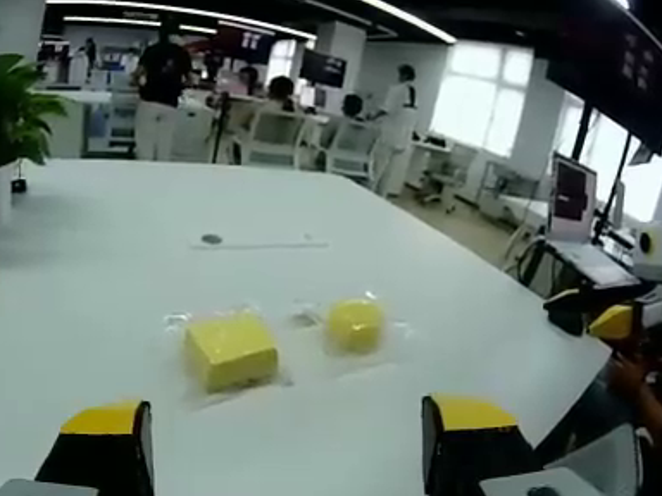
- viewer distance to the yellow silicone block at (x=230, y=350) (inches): 15
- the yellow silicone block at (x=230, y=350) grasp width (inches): 4
